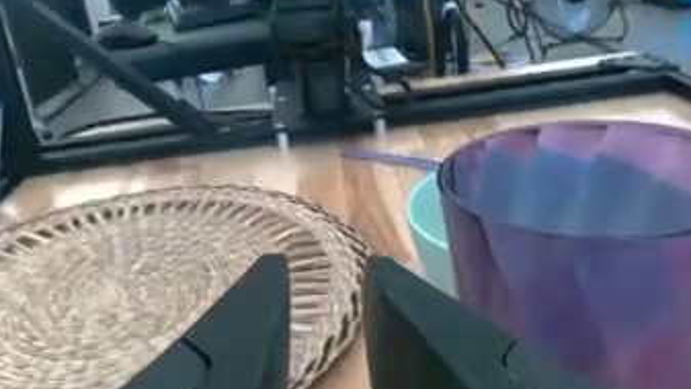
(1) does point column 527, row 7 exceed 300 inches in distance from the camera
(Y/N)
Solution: N
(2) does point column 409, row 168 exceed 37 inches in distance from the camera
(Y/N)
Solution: N
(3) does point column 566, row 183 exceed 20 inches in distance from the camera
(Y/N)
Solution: N
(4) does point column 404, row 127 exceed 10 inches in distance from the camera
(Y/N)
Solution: Y
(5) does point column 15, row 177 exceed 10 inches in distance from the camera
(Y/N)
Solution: Y
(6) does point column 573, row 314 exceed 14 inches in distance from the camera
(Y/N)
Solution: N
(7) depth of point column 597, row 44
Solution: about 170.4 inches
